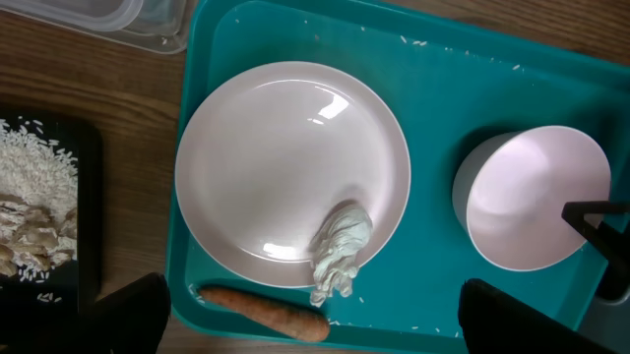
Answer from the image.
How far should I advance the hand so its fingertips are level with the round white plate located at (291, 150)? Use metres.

The forward offset of the round white plate located at (291, 150) from the gripper's fingertips along the tool axis is 0.177 m.

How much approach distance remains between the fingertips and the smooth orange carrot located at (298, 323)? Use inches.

Depth-wise, along the approach, the smooth orange carrot located at (298, 323) lies in front of the fingers by 5.1 in.

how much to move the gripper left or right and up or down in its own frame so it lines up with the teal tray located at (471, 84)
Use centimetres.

To line the gripper up with the teal tray located at (471, 84) in its own frame, it should move 13.1 cm to the right and 2.6 cm up.

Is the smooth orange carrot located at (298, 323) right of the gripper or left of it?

Compared with the jaws, the smooth orange carrot located at (298, 323) is off to the left.

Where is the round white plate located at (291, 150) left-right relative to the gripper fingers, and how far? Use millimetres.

To line the gripper up with the round white plate located at (291, 150), it needs to move 19 mm to the left.

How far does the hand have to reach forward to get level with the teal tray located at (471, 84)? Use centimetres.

The axial distance from the jaws to the teal tray located at (471, 84) is 20.5 cm.

